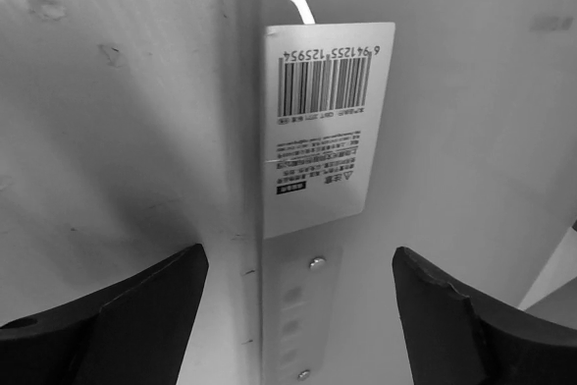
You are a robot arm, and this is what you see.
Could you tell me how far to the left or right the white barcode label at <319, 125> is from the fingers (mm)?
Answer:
right: 8mm
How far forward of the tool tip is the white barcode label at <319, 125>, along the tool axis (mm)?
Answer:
17mm
